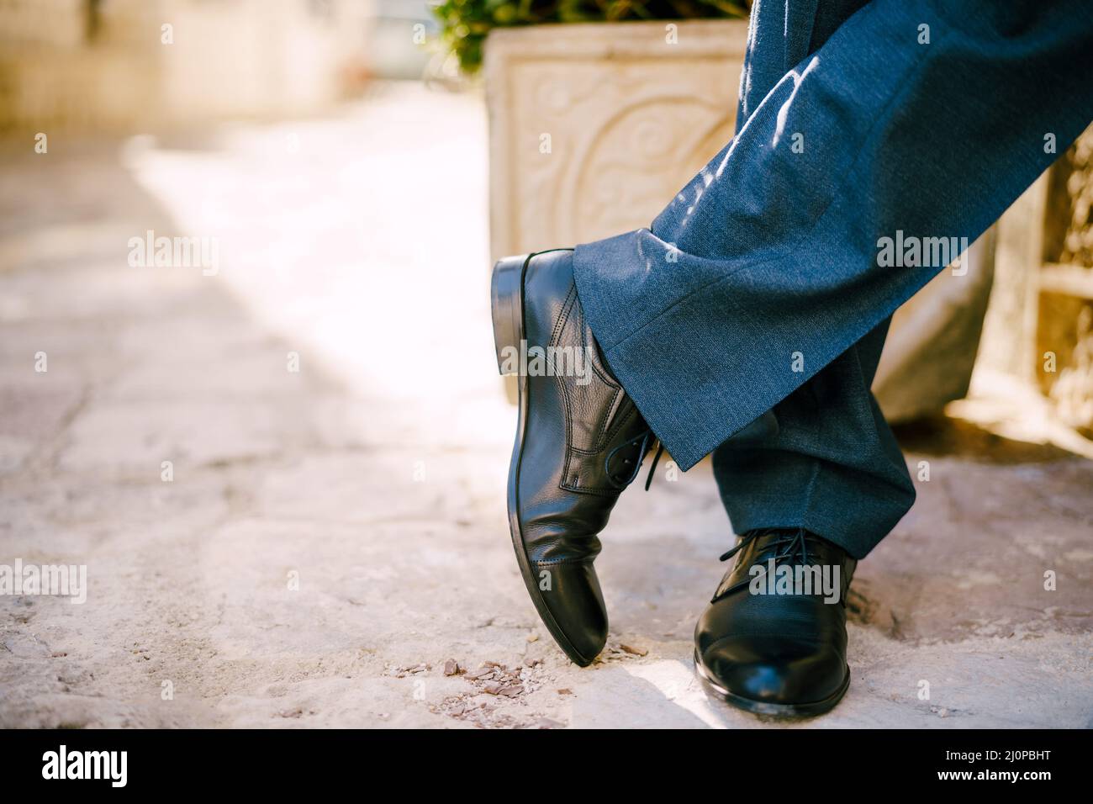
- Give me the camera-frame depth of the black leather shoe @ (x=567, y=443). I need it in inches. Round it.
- Around 36in.
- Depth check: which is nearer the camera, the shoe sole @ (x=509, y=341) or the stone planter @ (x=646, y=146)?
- The shoe sole.
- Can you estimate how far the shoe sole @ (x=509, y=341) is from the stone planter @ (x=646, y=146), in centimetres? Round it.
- Around 44cm.
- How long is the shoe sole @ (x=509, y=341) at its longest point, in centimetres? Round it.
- Around 27cm.
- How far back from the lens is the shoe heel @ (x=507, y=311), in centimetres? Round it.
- Around 94cm.
